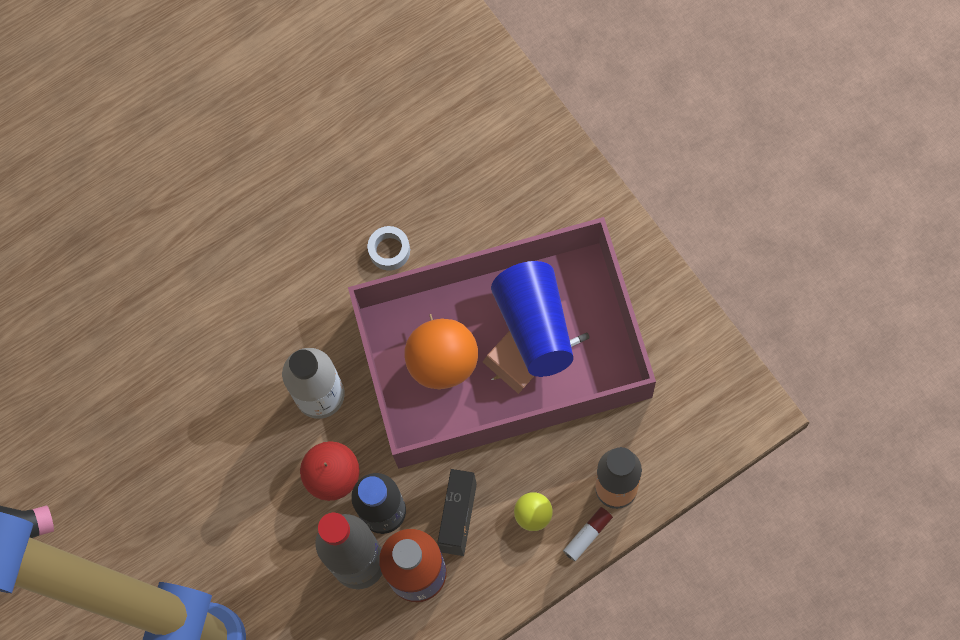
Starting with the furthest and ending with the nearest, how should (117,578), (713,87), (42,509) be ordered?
1. (713,87)
2. (42,509)
3. (117,578)

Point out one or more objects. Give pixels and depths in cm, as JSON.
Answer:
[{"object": "bottle", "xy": [618, 478], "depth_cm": 181.8}]

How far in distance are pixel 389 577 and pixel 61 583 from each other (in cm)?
41.0

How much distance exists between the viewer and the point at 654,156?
306.1 centimetres

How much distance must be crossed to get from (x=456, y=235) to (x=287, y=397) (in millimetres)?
275

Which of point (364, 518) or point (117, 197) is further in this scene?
point (117, 197)

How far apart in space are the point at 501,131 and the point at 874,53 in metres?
1.258

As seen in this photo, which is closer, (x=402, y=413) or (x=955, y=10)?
(x=402, y=413)

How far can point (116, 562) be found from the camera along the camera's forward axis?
1.943 metres

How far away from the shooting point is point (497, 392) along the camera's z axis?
1977 mm

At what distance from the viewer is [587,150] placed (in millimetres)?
2060

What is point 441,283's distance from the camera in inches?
78.95

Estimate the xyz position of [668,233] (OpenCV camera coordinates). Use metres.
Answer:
(0.329, -0.151, 3.019)

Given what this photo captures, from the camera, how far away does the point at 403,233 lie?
79.51 inches

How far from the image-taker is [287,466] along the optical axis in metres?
1.966

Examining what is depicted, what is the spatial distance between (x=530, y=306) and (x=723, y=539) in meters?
1.078

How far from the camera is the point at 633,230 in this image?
6.656 feet

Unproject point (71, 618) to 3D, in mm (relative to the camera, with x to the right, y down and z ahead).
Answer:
(-455, 333, 1927)
